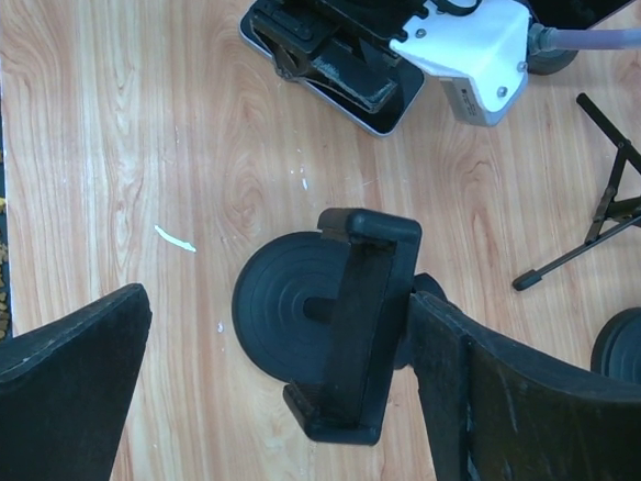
- Depth estimate for the empty phone stand near <361, 321>, please.
- The camera is 15.5 cm from the empty phone stand near <361, 321>.
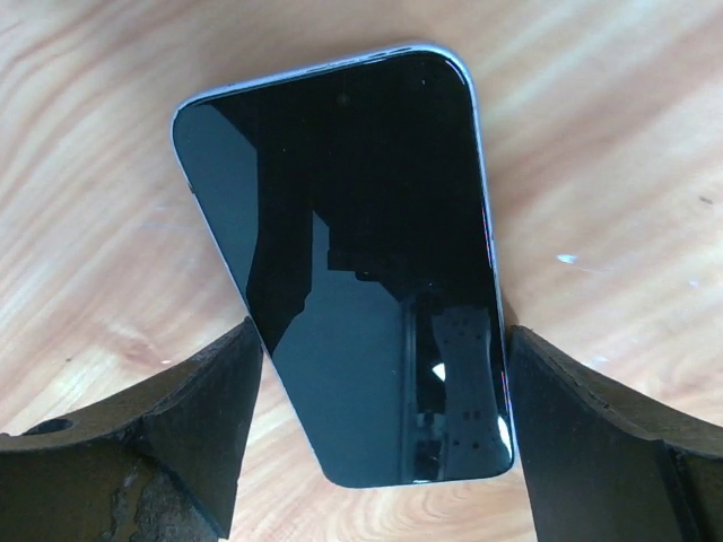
- Depth estimate for the phone near <356, 225>, please.
- The camera is 12.5 cm from the phone near <356, 225>.
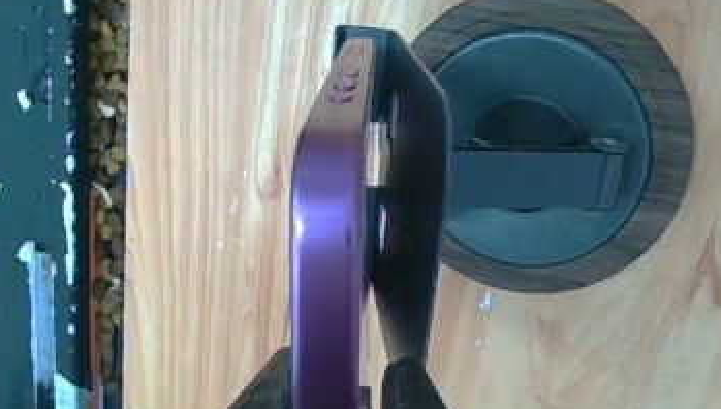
- Depth estimate for the stand near <560, 168>, please.
- The camera is 23.7 cm from the stand near <560, 168>.
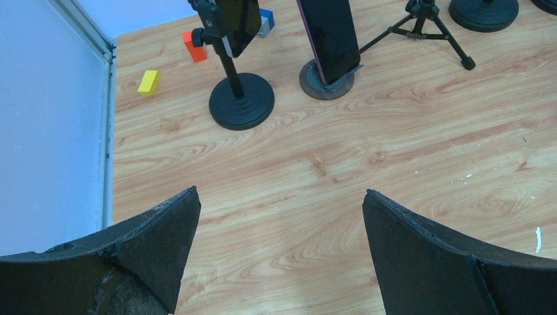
- Depth estimate for the low grey disc stand near <326, 94>, please.
- The camera is 47.2 cm from the low grey disc stand near <326, 94>.
